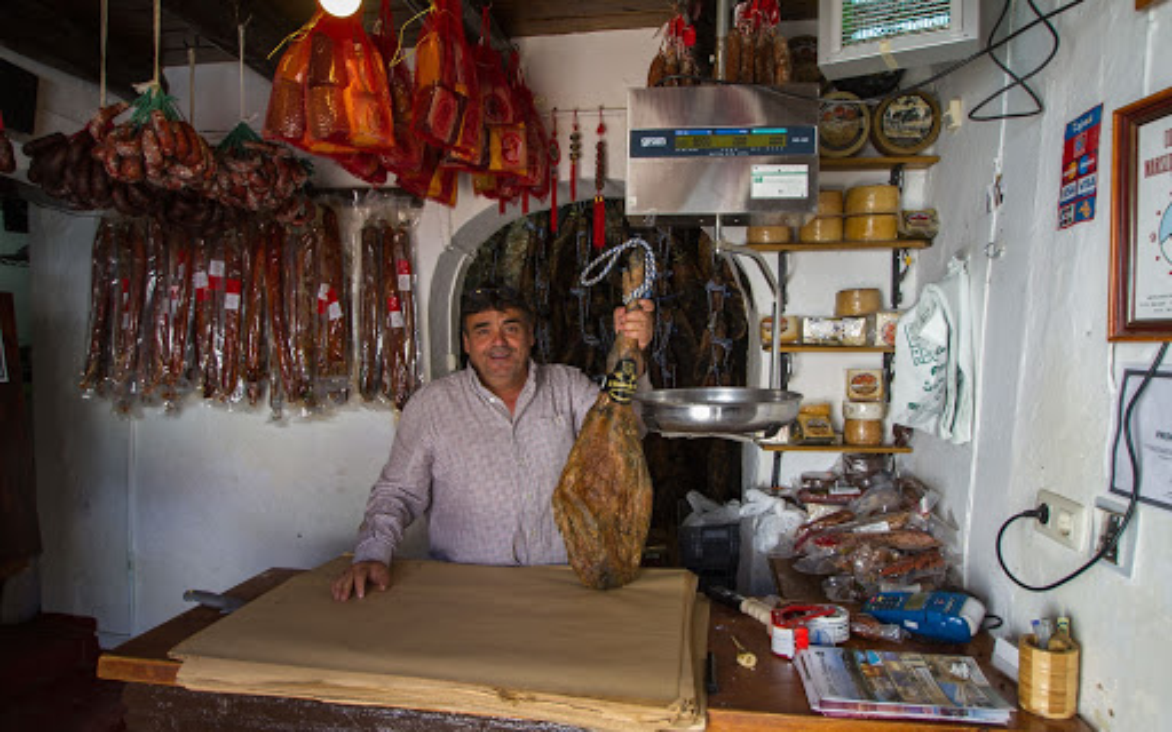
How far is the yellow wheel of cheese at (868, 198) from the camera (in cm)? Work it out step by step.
Edge pixels: (844, 200), (900, 198)
Real size ~ 21.3 cm
Apparent size = sqrt((900 - 844)**2 + (200 - 198)**2) = 56 px
Focal length ~ 690 px
Distance from the camera = focal length * real size / apparent size = 690 * 21.3 / 56 = 262.4 cm
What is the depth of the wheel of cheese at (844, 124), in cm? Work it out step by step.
Edge pixels: (844, 91), (844, 158)
Real size ~ 25.3 cm
Apparent size = 158 - 91 = 67 px
Distance from the camera = focal length * real size / apparent size = 690 * 25.3 / 67 = 260.6 cm
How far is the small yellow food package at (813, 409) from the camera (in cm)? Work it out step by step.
Edge pixels: (799, 409), (832, 409)
Real size ~ 13.9 cm
Apparent size = 832 - 799 = 33 px
Distance from the camera = focal length * real size / apparent size = 690 * 13.9 / 33 = 290.6 cm
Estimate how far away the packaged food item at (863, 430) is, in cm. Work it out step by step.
Edge pixels: (843, 432), (883, 432)
Real size ~ 16.3 cm
Apparent size = 883 - 843 = 40 px
Distance from the camera = focal length * real size / apparent size = 690 * 16.3 / 40 = 281.2 cm
